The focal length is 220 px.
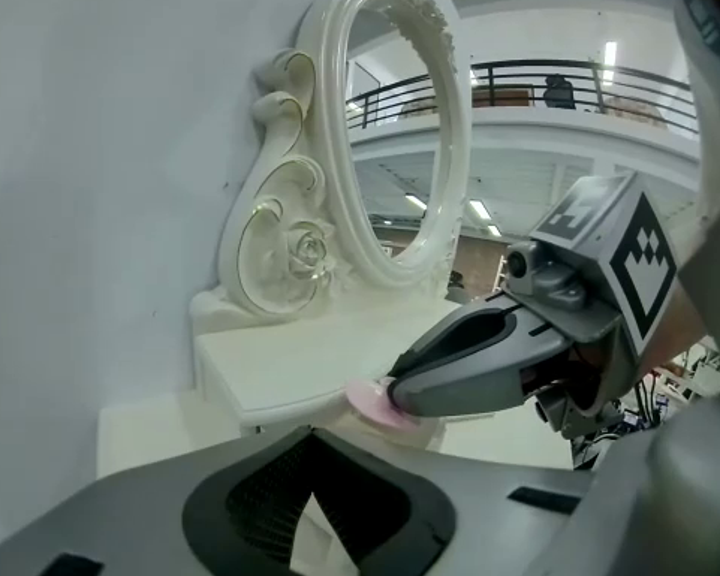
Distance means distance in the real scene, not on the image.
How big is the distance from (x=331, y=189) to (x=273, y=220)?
0.088 meters

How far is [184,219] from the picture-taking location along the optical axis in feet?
0.611

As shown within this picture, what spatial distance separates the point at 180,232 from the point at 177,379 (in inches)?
6.86

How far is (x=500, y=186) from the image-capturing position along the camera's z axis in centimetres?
341.6

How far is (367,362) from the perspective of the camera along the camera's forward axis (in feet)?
0.753

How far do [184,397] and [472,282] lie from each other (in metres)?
6.350

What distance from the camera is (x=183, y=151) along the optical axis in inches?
6.61

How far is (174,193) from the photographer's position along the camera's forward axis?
0.172 metres

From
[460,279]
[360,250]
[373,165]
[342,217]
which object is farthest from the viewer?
[460,279]

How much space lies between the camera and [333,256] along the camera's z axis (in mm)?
319

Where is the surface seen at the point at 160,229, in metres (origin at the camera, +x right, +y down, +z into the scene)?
(-0.191, -0.064, 0.169)

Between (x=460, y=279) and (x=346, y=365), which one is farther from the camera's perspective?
(x=460, y=279)

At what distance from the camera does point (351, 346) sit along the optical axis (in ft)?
0.859

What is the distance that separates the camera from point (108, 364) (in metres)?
0.139

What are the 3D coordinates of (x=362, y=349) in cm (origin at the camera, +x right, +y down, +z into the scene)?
(0.5, 7.2, 26.1)

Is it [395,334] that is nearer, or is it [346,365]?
[346,365]

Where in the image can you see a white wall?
(59, 154)

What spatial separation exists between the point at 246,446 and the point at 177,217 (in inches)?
8.85
